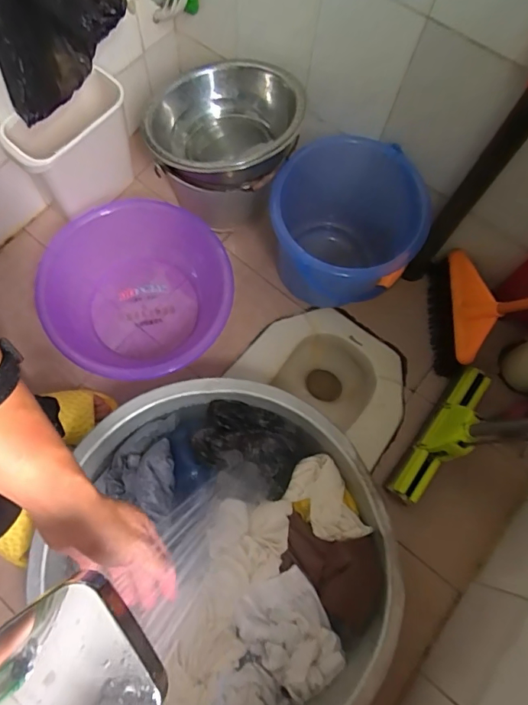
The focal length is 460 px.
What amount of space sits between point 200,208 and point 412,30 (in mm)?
594

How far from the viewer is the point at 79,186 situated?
3.467ft

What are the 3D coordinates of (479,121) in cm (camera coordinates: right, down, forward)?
(37.8, -40.9, 84.0)

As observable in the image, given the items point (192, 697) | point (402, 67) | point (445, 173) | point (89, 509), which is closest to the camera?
point (89, 509)

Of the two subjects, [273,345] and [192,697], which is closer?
[192,697]

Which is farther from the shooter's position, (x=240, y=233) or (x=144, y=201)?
(x=240, y=233)

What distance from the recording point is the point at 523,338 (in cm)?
112.4

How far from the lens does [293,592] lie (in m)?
0.818

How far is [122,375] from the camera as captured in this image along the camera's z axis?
931 mm

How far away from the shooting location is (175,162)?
0.884 meters

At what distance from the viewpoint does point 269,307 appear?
1150 mm

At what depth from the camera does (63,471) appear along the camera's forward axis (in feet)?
1.130

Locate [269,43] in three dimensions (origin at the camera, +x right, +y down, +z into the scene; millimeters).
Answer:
(9, -700, 1045)

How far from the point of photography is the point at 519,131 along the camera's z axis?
0.762 meters

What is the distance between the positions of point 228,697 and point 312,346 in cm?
79.6

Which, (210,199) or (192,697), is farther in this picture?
(210,199)

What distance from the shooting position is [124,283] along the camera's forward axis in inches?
44.89

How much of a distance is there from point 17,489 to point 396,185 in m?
0.932

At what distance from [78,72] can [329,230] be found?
66.0 cm

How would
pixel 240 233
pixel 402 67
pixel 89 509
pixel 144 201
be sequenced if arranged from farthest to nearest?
pixel 240 233, pixel 144 201, pixel 402 67, pixel 89 509

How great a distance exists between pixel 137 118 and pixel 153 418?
80.8 cm

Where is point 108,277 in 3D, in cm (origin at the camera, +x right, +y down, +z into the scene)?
(-39.2, -18.9, 113.4)

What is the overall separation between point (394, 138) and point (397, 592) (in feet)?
2.929
